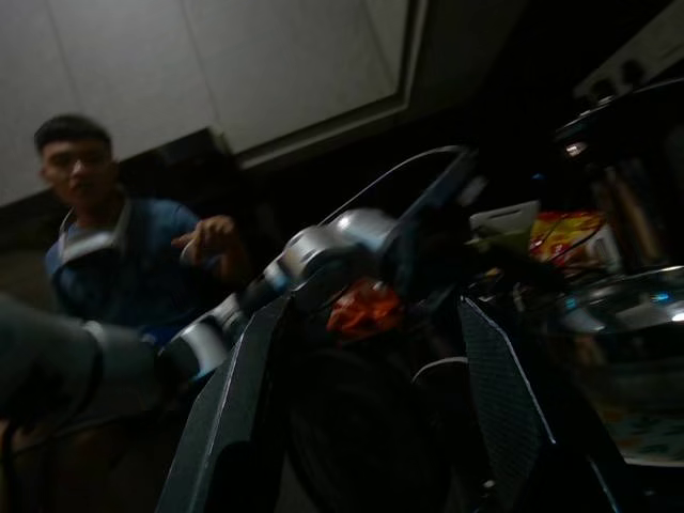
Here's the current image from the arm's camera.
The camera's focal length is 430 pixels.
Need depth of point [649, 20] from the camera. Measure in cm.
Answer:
70.5 centimeters.
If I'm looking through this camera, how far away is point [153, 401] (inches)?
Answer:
15.4 inches.
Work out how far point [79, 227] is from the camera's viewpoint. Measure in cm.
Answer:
105.3 centimeters.
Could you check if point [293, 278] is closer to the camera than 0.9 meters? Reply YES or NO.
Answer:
YES.
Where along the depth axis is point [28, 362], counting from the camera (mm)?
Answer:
275 millimeters.
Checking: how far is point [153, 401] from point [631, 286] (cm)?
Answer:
44.3 centimeters.
